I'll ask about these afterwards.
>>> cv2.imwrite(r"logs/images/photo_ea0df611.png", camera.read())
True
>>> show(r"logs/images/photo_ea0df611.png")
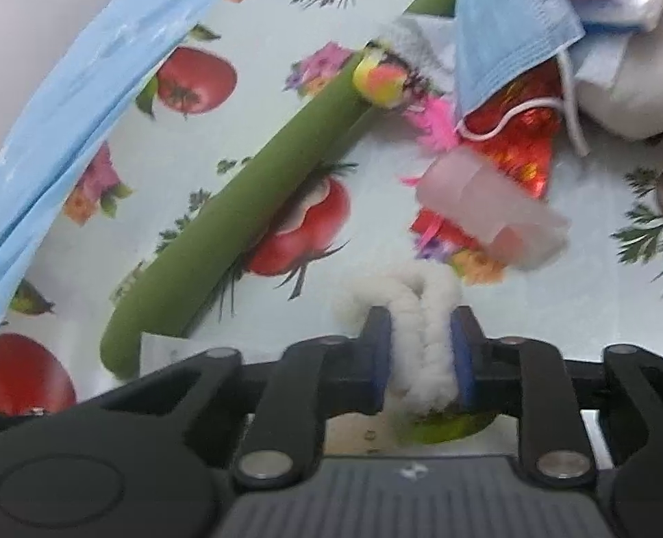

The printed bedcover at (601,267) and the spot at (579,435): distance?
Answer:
146 mm
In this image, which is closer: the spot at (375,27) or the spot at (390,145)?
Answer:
The spot at (390,145)
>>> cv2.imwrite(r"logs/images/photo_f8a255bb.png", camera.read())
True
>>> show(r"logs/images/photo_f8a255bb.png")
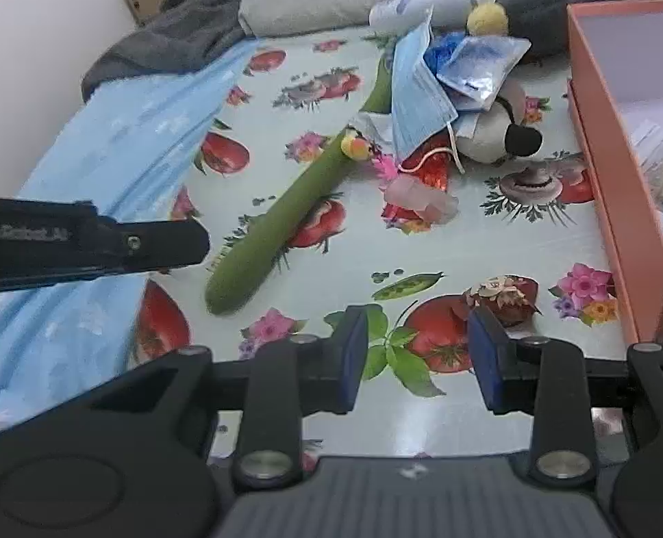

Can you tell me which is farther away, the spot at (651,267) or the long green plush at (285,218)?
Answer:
The long green plush at (285,218)
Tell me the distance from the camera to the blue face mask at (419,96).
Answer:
461 mm
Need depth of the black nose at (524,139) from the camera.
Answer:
427 mm
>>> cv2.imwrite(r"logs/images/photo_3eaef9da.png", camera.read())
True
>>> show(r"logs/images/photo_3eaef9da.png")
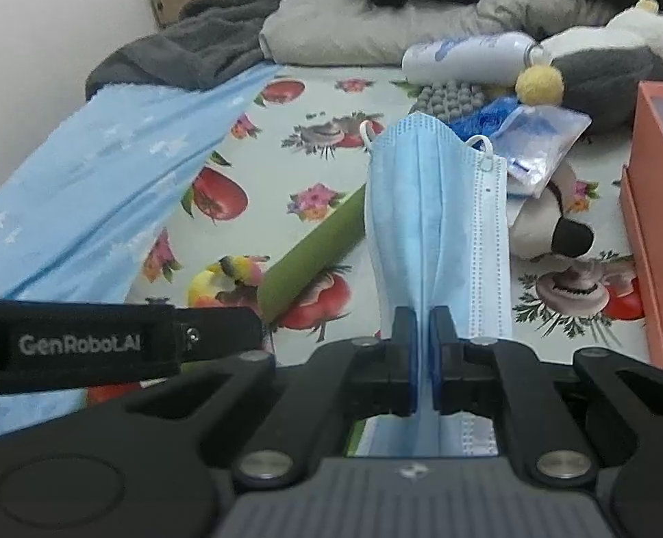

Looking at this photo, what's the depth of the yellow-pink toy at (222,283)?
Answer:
203 mm
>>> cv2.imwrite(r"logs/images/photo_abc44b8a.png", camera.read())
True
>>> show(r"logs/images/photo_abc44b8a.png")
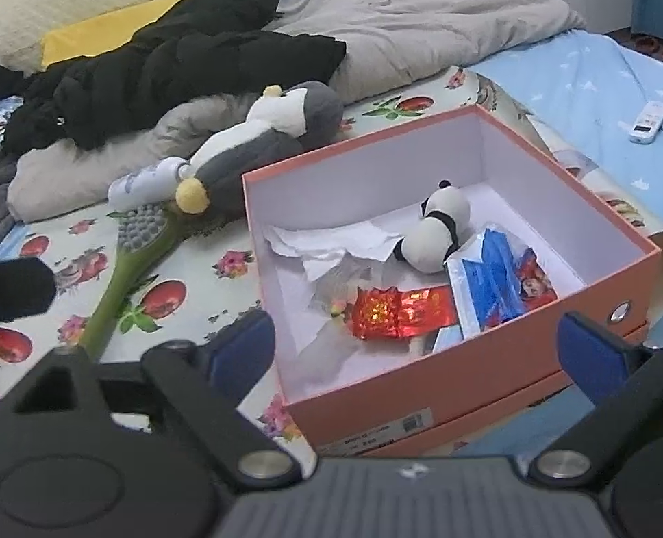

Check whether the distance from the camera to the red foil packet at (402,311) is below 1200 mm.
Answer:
Yes
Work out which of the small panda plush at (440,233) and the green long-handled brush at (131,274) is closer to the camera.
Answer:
The small panda plush
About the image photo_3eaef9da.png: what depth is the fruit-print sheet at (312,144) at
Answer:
594 mm
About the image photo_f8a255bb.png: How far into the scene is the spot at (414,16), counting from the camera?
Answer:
602 mm
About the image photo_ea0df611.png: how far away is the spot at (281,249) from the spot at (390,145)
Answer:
82 mm
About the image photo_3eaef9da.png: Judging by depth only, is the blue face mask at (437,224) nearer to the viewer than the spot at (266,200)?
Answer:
Yes
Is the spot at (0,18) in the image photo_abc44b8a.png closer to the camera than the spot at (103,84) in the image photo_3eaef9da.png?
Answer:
No
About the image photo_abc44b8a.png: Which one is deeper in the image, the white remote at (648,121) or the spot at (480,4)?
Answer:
The spot at (480,4)
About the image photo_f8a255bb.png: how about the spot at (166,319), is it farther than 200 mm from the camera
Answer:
Yes
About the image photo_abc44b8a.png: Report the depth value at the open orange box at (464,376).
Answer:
357 mm
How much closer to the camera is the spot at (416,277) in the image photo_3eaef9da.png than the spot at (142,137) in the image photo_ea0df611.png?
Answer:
173 mm
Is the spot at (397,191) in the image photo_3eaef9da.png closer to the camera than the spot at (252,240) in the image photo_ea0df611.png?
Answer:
Yes
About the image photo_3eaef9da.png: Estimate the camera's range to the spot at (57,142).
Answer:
775 mm
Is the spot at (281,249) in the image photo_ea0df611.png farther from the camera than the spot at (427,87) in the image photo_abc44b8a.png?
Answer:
No
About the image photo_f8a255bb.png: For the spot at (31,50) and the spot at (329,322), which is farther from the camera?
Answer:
The spot at (31,50)
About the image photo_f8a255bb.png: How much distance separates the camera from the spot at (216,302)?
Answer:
442 mm
